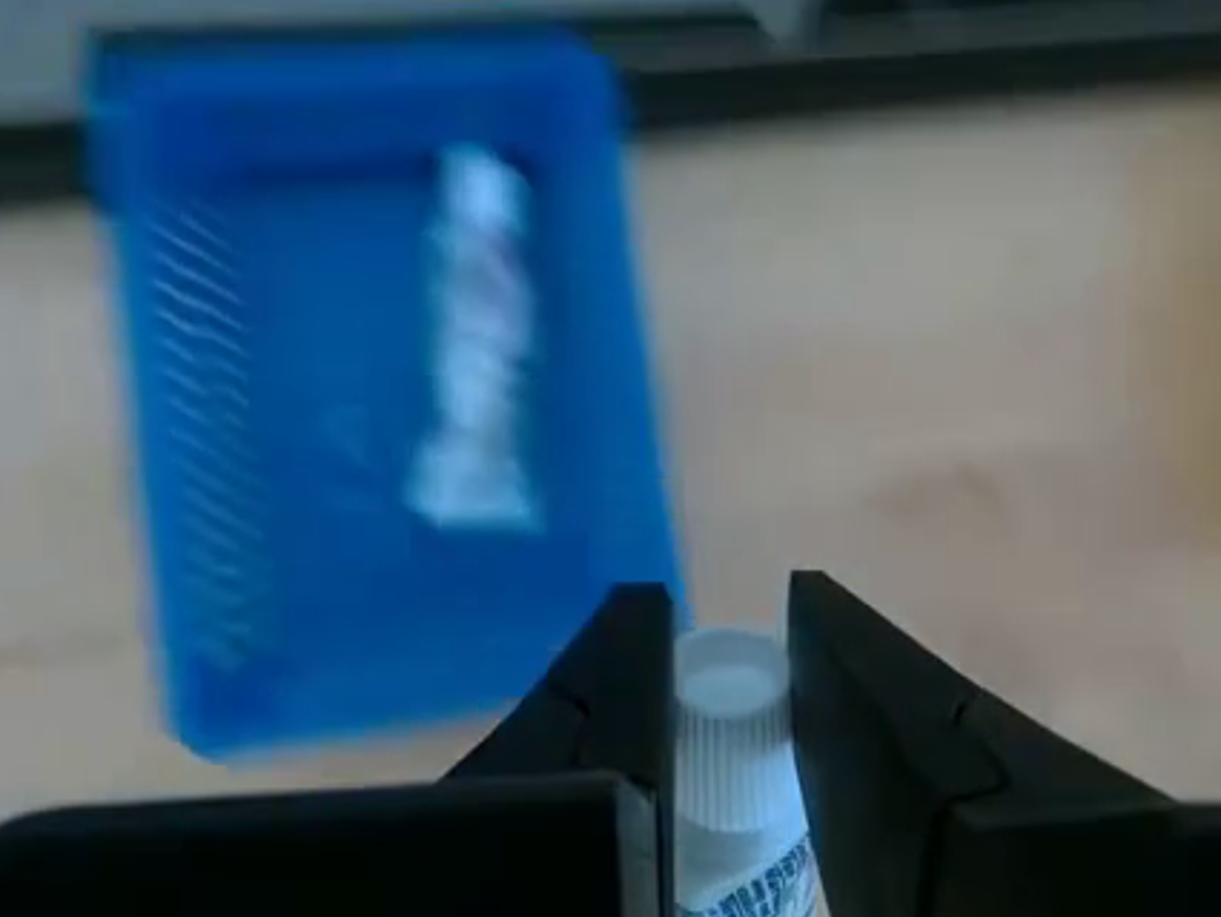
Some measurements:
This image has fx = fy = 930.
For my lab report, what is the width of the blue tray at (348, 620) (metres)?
I'd put it at 0.113 m.
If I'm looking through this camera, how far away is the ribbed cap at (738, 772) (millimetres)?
The depth is 94 mm.
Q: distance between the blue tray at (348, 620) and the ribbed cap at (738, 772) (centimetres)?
The distance is about 18.2 cm.
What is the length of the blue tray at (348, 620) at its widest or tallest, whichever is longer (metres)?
close to 0.160 m
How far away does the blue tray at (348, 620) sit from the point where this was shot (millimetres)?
Roughly 252 mm.
